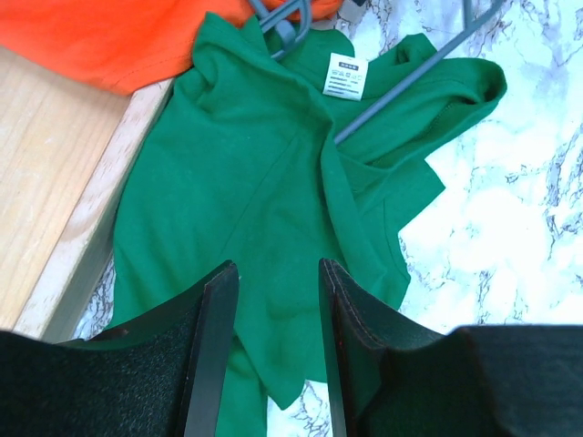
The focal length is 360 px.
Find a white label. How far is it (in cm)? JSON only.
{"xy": [347, 72], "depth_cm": 27.6}
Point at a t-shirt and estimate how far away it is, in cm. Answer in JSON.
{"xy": [241, 177], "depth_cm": 25.5}
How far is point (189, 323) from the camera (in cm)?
8.3
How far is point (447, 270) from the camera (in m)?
0.30
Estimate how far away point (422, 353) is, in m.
0.04
